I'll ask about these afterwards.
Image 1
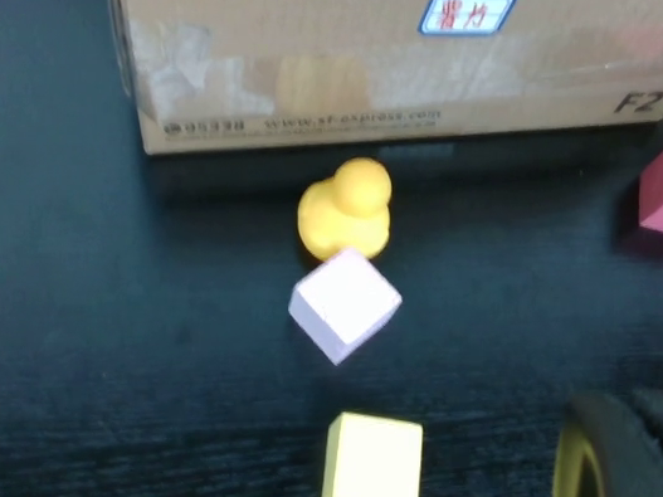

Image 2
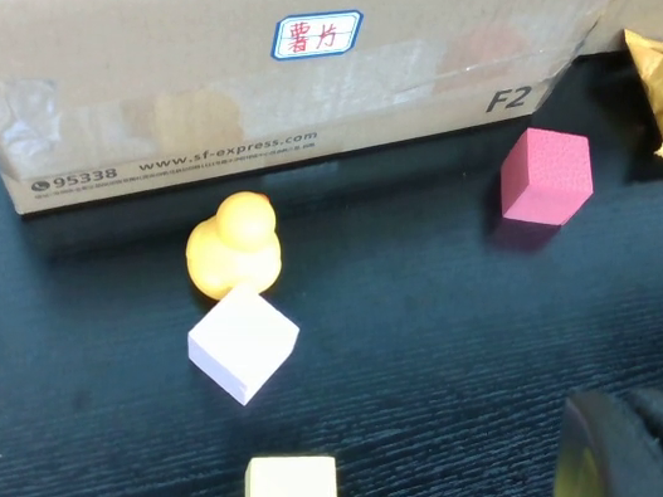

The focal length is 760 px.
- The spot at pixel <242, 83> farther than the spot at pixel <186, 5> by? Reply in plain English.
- Close to 5.6 cm.
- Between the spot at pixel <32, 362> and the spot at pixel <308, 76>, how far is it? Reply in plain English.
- Around 18.7 cm, point to point.
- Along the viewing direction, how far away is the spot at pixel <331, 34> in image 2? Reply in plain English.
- The depth is 33.1 cm.
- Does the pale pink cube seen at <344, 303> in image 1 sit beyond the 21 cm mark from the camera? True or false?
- true
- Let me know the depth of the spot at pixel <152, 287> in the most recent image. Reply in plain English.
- Its depth is about 38.7 cm.
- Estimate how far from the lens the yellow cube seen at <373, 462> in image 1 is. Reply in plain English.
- Somewhere near 32.2 cm.
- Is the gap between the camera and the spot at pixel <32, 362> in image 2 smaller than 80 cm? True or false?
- true
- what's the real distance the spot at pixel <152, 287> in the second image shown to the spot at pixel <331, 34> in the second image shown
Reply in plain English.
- 15.5 cm
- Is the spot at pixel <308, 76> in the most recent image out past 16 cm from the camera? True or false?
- true
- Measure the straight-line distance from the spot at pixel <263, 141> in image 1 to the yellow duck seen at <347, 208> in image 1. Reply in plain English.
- About 6.8 cm apart.
